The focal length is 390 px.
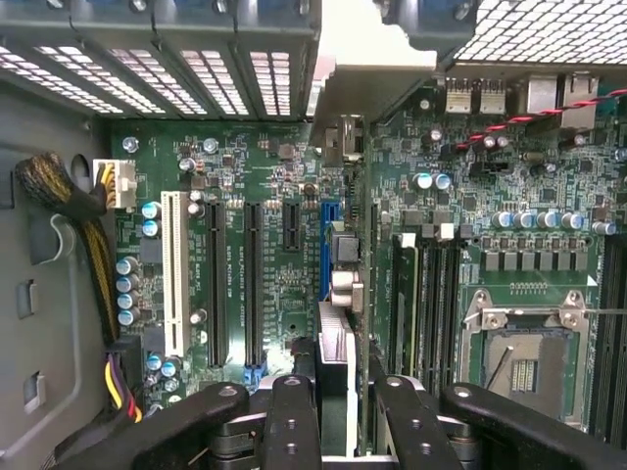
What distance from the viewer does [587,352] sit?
22.5cm

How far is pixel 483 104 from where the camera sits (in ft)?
0.635

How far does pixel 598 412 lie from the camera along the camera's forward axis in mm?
228

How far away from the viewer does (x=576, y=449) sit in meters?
0.077

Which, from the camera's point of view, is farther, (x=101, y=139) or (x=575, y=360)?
(x=575, y=360)

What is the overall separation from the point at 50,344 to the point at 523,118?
0.757ft

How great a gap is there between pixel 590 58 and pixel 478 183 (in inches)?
2.89

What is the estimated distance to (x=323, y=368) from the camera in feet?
0.378

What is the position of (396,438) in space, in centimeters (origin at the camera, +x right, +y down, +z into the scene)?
(1.8, 4.2, 8.0)

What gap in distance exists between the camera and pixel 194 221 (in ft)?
0.677

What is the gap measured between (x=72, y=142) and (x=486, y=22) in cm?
18.0

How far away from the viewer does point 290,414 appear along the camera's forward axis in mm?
90

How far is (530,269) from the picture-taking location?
213 mm

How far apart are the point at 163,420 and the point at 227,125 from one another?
0.154 m

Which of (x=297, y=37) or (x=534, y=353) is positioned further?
(x=534, y=353)

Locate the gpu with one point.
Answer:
(338, 255)

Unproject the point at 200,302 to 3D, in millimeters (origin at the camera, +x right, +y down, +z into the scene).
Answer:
(-61, 34, 210)

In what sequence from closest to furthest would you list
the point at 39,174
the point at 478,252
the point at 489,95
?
the point at 39,174 → the point at 489,95 → the point at 478,252
